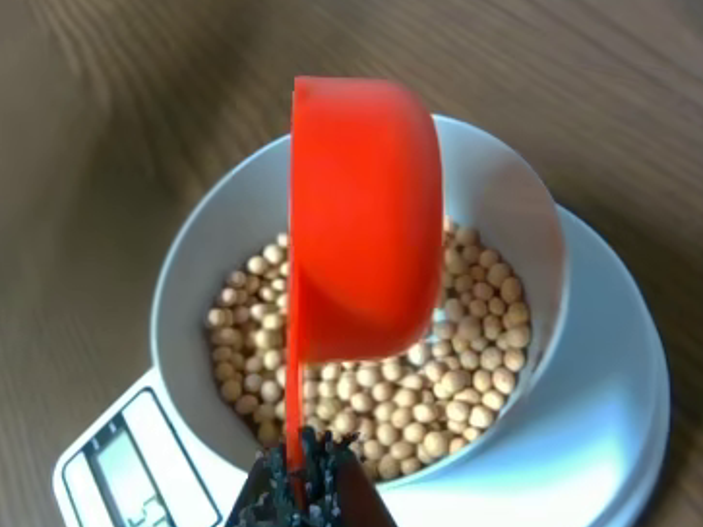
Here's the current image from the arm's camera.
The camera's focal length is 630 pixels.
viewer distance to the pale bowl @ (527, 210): 0.179 metres
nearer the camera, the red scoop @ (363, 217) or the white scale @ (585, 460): the red scoop
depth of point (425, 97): 0.319 metres
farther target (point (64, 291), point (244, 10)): point (244, 10)
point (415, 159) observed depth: 0.123 metres
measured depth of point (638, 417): 0.182 metres
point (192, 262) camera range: 0.201 metres
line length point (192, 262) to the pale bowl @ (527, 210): 0.103 metres
